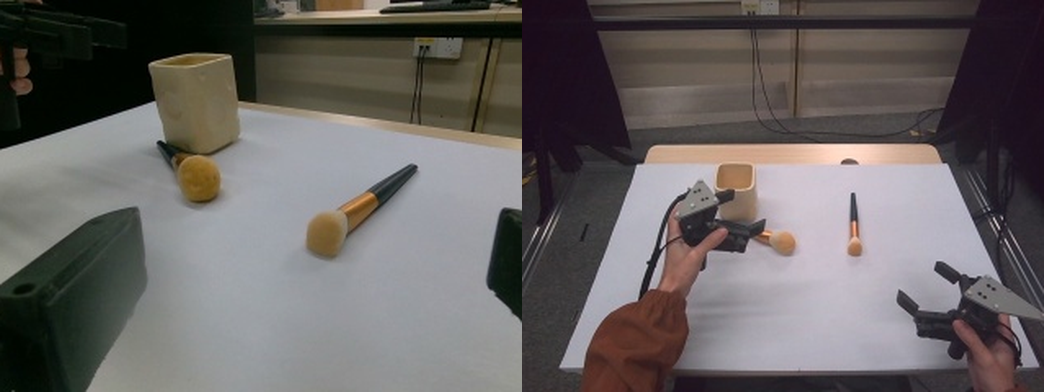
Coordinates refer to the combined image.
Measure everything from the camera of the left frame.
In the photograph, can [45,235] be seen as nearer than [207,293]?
No

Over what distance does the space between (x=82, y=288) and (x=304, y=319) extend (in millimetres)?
168

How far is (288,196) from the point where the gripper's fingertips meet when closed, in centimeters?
22.9

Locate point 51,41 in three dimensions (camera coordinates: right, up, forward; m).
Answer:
(-0.152, 0.113, 0.266)

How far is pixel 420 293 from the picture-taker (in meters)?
0.219

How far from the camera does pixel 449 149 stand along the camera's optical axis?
40.0 cm

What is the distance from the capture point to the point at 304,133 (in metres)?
0.487

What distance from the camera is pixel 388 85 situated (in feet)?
4.795

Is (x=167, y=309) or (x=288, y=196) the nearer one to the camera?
(x=167, y=309)

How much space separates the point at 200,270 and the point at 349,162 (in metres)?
0.218

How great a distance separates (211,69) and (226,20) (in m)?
0.990

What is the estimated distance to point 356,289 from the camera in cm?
22.7

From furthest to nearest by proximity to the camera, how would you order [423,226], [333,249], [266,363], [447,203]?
[447,203] → [423,226] → [333,249] → [266,363]

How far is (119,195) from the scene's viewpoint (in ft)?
1.237

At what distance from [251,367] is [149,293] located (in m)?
0.094

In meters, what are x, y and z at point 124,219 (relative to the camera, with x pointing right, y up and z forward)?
(-0.030, -0.005, 0.081)

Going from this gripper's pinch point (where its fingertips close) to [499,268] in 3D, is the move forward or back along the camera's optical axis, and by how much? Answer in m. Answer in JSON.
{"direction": "back", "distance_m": 0.031}

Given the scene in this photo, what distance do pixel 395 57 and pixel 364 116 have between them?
28.0 centimetres

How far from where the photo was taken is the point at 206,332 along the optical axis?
0.212 meters

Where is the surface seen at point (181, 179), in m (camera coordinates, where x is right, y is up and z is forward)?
(-0.074, 0.016, 0.342)

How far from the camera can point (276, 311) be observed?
0.721 ft

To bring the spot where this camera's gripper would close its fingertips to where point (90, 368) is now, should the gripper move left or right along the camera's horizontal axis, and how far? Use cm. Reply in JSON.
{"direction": "left", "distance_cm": 4.8}

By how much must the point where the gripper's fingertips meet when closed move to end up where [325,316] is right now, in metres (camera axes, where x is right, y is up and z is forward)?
(0.023, -0.066, 0.100)

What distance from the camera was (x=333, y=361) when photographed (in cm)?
18.5

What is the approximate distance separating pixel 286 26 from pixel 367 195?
140.6 centimetres

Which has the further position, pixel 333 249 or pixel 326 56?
pixel 326 56

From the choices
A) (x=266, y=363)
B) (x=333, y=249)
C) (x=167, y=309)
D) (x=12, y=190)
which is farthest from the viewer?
(x=12, y=190)
